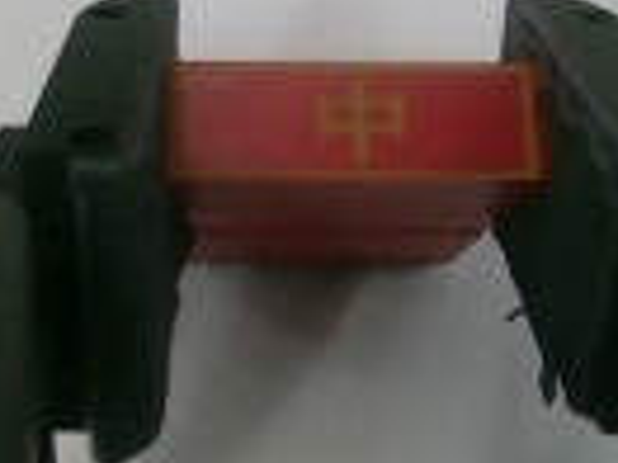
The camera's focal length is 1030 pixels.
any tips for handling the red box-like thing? Use light, even pressure on its two ends, so it doesn't get crushed or scuffed if it turns out to be thin card.
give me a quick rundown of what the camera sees Two dark jaws come in from the left and right, with a red box-like object between them. Its near face has a gold border and a gold 中 character. Behind it is a plain pale grey-white surface, and the image is fairly blurry.
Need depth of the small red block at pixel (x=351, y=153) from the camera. Roughly 8.2 centimeters.
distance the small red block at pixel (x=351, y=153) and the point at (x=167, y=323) Roughly 2.4 centimeters.
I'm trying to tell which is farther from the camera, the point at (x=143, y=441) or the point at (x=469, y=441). The point at (x=469, y=441).
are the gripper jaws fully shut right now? No, they're apart, with the red object sitting between them.
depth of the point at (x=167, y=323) Roughly 9.2 centimeters.
